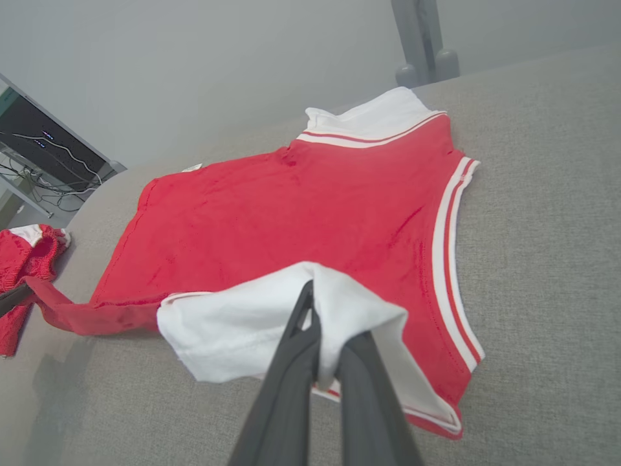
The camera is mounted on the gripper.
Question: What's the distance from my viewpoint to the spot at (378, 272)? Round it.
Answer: 0.23 m.

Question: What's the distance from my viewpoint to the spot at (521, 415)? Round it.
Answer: 0.15 m.

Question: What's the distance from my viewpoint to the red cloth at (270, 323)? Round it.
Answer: 0.12 m.

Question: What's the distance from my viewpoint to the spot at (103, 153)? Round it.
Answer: 1.01 m.

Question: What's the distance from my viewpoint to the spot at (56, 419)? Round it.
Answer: 0.33 m.

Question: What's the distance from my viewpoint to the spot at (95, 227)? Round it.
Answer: 0.52 m.

